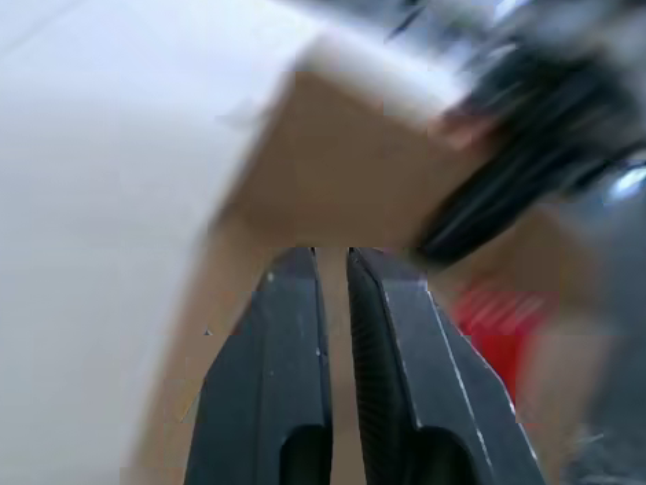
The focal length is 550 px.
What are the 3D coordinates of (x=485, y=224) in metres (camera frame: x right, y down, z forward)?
(0.067, -0.007, 0.230)

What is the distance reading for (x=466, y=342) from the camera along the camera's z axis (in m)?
0.069

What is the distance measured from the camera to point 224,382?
0.063m

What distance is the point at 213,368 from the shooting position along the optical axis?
65mm

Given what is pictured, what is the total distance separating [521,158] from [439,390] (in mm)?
181

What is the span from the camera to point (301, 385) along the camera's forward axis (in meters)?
0.061

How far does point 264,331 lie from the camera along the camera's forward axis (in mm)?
68

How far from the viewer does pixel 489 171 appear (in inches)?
8.90

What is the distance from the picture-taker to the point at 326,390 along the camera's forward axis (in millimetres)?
62

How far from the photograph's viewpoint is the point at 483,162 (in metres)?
0.228

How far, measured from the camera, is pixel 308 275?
0.262 feet

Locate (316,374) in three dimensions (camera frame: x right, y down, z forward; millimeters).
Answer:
(-1, 15, 63)

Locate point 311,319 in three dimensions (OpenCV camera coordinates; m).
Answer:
(-0.002, 0.010, 0.070)
